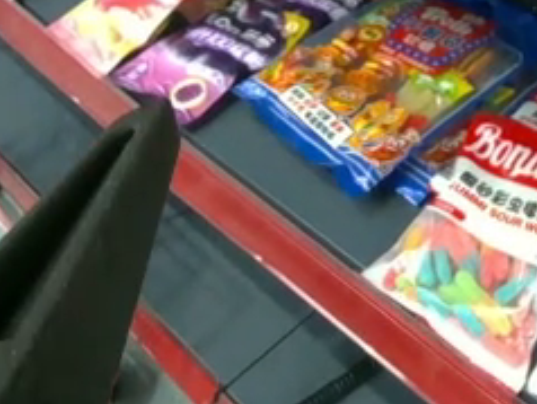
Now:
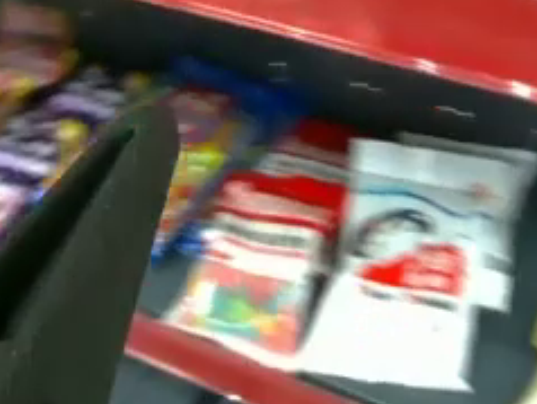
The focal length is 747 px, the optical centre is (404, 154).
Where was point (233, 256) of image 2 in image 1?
[467, 216]
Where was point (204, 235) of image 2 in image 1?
[431, 182]
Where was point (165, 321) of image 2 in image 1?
[363, 275]
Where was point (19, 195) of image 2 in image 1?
[222, 83]
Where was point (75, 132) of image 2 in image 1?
[298, 27]
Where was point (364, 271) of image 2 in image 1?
out of view
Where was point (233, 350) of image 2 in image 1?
[444, 338]
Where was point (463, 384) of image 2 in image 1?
out of view
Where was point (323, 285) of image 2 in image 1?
out of view
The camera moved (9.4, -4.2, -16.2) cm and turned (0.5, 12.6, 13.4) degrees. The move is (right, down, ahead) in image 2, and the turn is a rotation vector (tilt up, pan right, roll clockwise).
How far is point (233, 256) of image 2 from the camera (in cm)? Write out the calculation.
In image 1: (467, 216)
Lens distortion: small
Without the rotation = (467, 216) rotated by (-0.5, -12.6, -13.4) degrees = (317, 226)
Shift in x = 317 - 233 = 84 px
Pixels from centre = 317 - 404 = -87 px
Depth = (focal length * move right - pixels from centre * move ahead) / shift = (747 * 9.4 - (-87) * (-16.2)) / 84 = (7021.8 - 1409.4) / 84 = 5612.4 / 84 = 66.8 cm
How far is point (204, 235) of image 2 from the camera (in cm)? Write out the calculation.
In image 1: (431, 182)
Lens distortion: small
Without the rotation = (431, 182) rotated by (-0.5, -12.6, -13.4) degrees = (273, 201)
Shift in x = 273 - 204 = 69 px
Pixels from centre = 273 - 404 = -131 px
Depth = (focal length * move right - pixels from centre * move ahead) / shift = (747 * 9.4 - (-131) * (-16.2)) / 69 = (7021.8 - 2122.2) / 69 = 4899.6 / 69 = 71.0 cm
